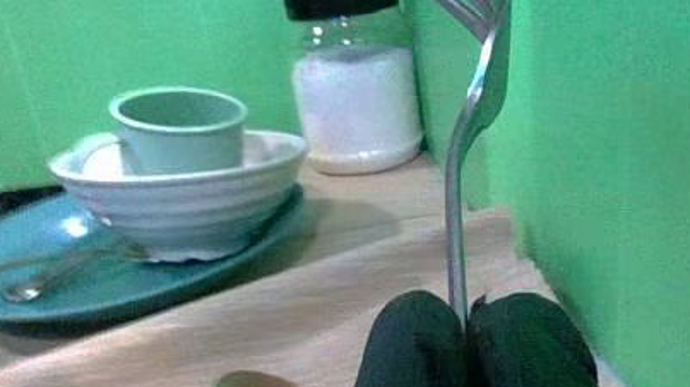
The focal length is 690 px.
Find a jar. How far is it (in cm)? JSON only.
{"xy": [353, 76], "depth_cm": 53.7}
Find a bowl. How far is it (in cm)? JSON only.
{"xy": [201, 214], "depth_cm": 39.7}
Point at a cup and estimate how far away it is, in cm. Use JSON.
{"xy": [175, 129], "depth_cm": 39.8}
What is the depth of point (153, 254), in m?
0.423
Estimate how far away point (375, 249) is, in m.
0.358
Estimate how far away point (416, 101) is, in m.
0.573
